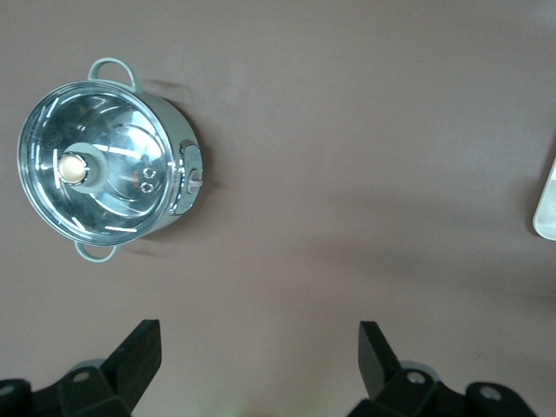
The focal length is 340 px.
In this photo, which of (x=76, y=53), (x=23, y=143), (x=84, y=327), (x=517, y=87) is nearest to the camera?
(x=23, y=143)

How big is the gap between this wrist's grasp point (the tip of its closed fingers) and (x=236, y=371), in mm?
594

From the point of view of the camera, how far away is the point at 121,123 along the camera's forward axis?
554 mm

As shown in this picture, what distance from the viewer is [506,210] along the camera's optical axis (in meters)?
0.59

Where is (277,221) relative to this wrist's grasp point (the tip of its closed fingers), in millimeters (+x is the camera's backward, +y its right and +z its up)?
(-461, 4, 46)

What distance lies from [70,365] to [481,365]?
0.85 meters

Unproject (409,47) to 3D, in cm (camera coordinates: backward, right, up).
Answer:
(-55.4, 21.4, 27.3)

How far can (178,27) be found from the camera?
57.7 cm

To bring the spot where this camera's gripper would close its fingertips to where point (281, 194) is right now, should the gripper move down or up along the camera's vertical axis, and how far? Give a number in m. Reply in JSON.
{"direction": "up", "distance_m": 0.095}

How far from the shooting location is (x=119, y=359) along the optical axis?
0.12 meters

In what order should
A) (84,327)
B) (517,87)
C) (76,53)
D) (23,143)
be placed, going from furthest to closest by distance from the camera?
1. (84,327)
2. (76,53)
3. (517,87)
4. (23,143)

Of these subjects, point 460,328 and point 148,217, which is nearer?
point 148,217

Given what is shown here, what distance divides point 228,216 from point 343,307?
27.9cm

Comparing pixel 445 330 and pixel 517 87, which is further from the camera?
pixel 445 330

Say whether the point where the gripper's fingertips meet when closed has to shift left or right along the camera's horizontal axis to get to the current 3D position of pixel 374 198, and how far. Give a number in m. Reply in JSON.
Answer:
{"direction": "right", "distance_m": 0.179}

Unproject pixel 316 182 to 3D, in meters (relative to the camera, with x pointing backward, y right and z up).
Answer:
(-0.607, 0.064, 0.053)

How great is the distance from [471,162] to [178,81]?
1.742 feet

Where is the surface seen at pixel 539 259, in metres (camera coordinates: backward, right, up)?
(-0.599, 0.465, -0.085)

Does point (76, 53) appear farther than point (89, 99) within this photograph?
Yes

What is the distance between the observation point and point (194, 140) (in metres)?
0.56

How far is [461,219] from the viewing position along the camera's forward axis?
598 mm

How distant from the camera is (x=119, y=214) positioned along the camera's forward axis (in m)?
0.55

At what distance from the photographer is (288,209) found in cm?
62.0

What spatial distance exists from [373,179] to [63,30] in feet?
2.00

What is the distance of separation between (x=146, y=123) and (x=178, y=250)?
0.801 ft

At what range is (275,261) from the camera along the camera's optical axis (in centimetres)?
64.0

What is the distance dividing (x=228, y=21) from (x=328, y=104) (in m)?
0.22
